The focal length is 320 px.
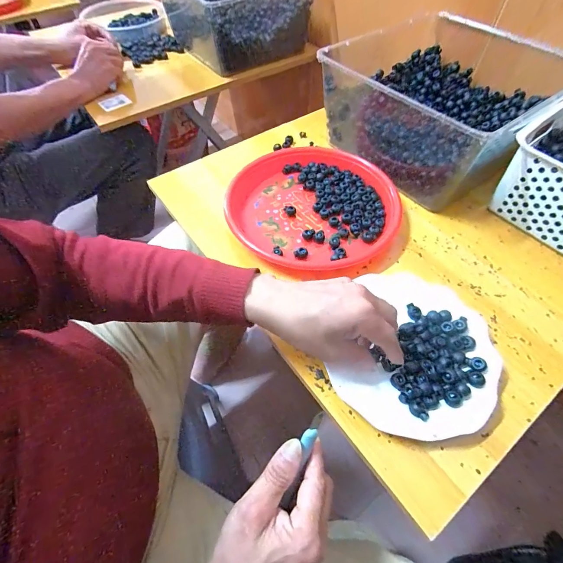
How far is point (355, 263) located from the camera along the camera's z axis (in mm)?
411

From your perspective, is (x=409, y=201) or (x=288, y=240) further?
(x=409, y=201)

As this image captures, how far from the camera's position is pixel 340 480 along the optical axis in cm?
75.2

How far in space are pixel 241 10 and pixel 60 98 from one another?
50.8cm

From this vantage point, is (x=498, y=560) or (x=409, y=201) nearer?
(x=409, y=201)

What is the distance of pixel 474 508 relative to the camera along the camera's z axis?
0.70 m

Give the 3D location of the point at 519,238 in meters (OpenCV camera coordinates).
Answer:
(0.347, -0.062, 0.467)

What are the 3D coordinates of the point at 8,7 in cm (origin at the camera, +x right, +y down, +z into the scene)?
(-90.6, -90.9, 106.4)

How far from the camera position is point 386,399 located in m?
0.33

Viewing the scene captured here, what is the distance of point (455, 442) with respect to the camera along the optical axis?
12.53 inches

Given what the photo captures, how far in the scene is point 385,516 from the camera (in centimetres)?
75.5

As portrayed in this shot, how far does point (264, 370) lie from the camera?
87.4 centimetres

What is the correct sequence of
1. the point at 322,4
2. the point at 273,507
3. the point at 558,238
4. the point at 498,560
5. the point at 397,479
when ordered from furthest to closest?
the point at 322,4 → the point at 498,560 → the point at 558,238 → the point at 397,479 → the point at 273,507

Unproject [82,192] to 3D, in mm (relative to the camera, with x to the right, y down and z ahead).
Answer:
(-481, -214, 774)

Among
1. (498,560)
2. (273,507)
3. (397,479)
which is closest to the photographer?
(273,507)

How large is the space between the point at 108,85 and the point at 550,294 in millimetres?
911

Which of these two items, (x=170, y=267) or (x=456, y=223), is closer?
(x=170, y=267)

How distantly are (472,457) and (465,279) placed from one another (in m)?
0.22

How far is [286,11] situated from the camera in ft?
2.69

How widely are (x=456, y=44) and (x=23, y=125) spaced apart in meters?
0.84

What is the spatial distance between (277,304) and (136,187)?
27.18 inches

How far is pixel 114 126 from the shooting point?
2.243 ft

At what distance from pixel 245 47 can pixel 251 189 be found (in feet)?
1.74
